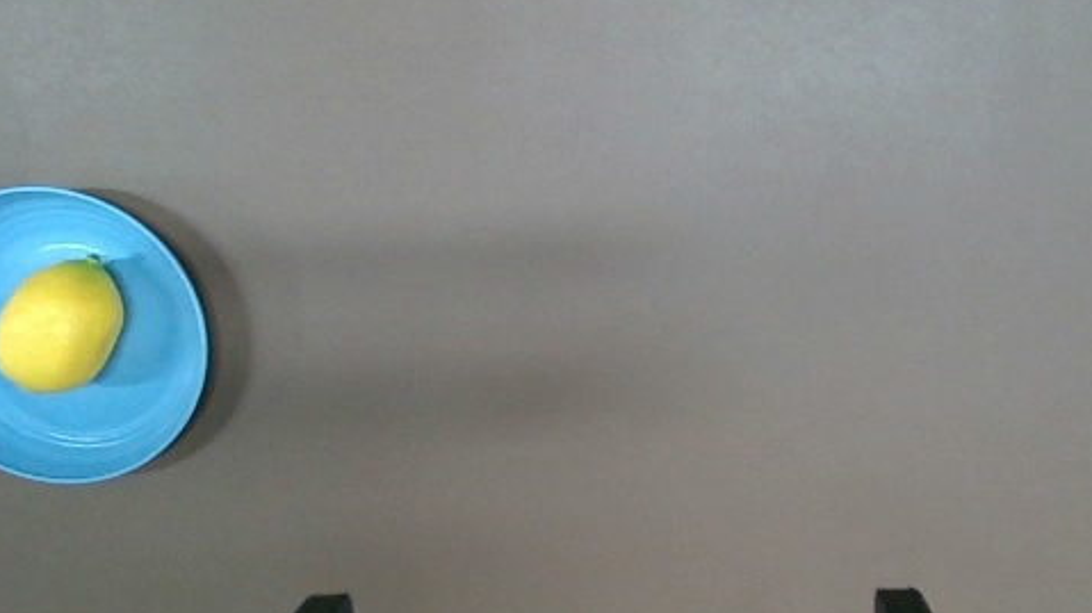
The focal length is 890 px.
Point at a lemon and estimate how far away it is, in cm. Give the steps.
Position in the image: (58, 327)
Edges: (21, 286), (103, 368)
Apparent size = sqrt((103 - 21)**2 + (368 - 286)**2) = 116 px
Physical size ~ 6.7 cm
Distance = focal length * physical size / apparent size = 890 * 6.7 / 116 = 51.4 cm
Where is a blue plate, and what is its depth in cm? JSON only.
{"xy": [160, 399], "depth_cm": 58.8}
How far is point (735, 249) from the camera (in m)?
0.589
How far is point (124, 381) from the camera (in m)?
0.590
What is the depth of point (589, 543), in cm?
62.6
